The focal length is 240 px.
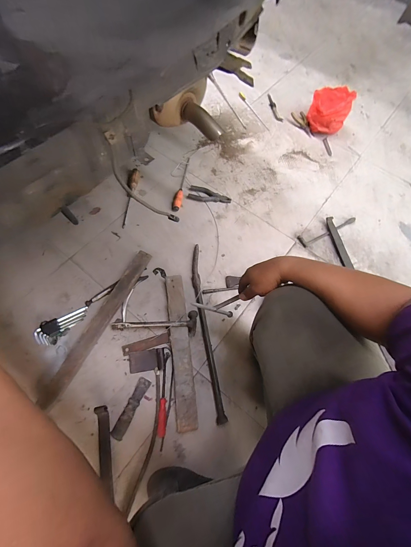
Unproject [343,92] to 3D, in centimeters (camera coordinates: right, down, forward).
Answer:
(59.7, -78.6, 104.5)

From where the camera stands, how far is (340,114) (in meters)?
1.066

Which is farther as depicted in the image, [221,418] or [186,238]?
[186,238]

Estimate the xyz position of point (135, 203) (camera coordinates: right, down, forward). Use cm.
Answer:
(-27.7, -27.9, 95.5)

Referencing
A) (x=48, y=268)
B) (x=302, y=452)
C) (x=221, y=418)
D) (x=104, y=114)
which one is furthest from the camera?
(x=48, y=268)

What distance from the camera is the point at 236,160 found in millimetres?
1067

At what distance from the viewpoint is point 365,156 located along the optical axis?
1091 millimetres

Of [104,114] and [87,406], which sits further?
[87,406]

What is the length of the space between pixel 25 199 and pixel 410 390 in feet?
1.978

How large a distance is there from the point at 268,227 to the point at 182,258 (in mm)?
357

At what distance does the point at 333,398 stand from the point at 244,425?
49.9cm

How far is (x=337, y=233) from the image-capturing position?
91.3 cm

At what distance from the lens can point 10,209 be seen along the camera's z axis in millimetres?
427

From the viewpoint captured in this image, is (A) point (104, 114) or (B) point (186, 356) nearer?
(A) point (104, 114)

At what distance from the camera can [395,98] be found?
122.9 centimetres

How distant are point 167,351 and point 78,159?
0.560 metres

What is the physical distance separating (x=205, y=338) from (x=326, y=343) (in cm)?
43.5

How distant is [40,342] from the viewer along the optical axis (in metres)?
0.724

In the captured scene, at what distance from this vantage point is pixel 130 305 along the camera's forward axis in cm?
79.6

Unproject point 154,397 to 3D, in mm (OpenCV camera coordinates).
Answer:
(-146, 360, 697)

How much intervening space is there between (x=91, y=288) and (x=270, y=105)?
120.6 cm

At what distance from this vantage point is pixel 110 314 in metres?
0.756

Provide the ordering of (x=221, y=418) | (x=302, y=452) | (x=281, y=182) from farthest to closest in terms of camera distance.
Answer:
(x=281, y=182) → (x=221, y=418) → (x=302, y=452)
